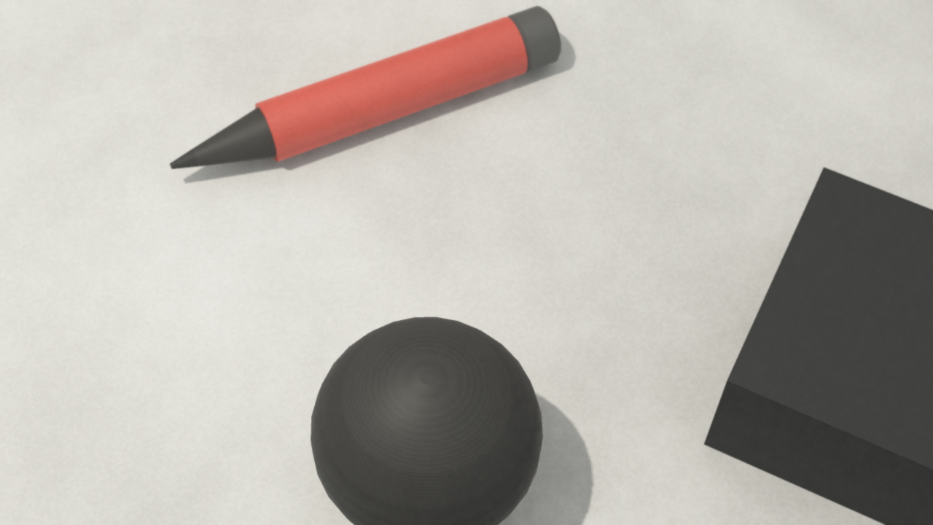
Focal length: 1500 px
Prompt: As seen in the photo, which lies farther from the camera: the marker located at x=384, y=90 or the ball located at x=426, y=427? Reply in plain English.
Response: I think the marker.

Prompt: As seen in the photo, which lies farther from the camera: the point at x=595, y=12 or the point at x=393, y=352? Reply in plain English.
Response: I think the point at x=595, y=12.

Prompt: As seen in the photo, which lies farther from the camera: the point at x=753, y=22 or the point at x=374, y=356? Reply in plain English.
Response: I think the point at x=753, y=22.

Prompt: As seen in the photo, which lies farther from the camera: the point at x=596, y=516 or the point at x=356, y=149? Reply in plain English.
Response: I think the point at x=356, y=149.

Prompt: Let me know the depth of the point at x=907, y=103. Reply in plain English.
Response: The camera is 32.5 cm from the point at x=907, y=103.

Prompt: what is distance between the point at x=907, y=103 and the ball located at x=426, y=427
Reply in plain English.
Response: 14.6 cm or so.

